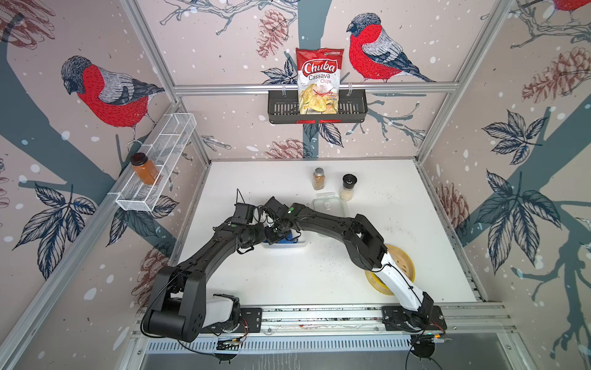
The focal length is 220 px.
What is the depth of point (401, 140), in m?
1.221
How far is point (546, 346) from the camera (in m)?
0.642
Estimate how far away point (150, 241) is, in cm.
82.5
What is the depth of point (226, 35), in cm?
81.8
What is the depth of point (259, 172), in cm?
120.1
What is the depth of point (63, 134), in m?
0.543
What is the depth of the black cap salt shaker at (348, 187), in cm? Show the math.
Physical span ≈ 13.6 cm
Edges: (346, 201), (350, 173)
Span in the image = √((350 − 346)² + (201 − 173)²) = 28 px
Depth = focal length × physical span ÷ span in the image = 220 × 13.6 ÷ 28 = 106.9 cm
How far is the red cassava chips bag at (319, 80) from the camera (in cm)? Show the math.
Physical span ≈ 25.0 cm
Edges: (319, 47), (319, 114)
Span in the image = 114 − 47 = 67 px
Depth = focal length × physical span ÷ span in the image = 220 × 25.0 ÷ 67 = 82.1 cm
